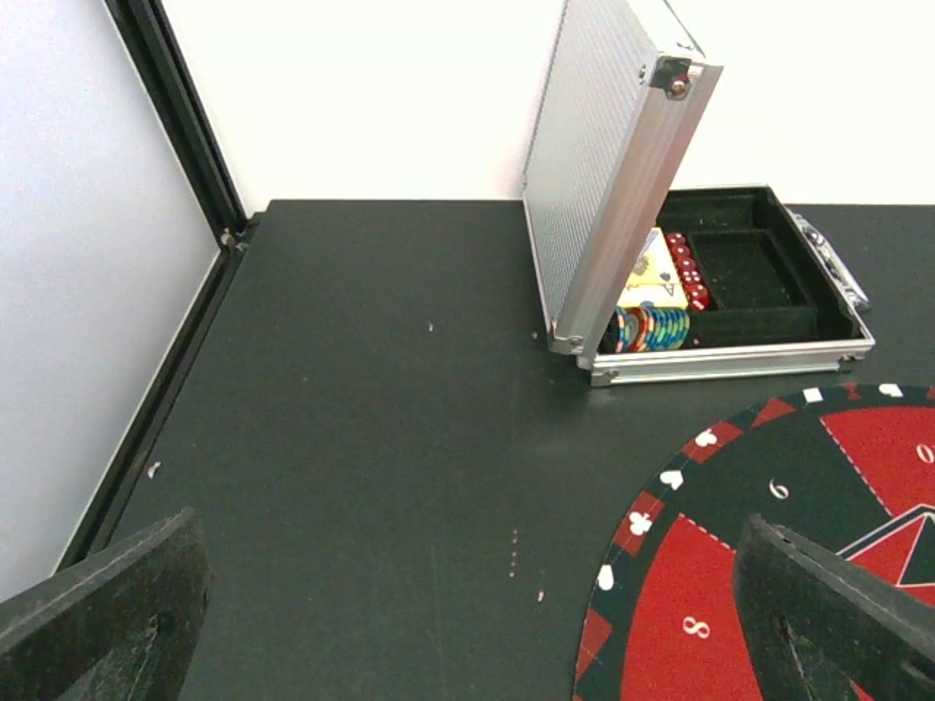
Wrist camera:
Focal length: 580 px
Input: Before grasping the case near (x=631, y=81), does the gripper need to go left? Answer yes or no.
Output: no
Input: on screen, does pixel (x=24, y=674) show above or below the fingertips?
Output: below
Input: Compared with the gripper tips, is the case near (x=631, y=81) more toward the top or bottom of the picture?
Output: top
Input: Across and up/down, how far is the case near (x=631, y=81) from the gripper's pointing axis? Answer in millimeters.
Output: right: 75 mm / up: 71 mm
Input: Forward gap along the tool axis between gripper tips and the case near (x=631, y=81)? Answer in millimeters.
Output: 240 mm
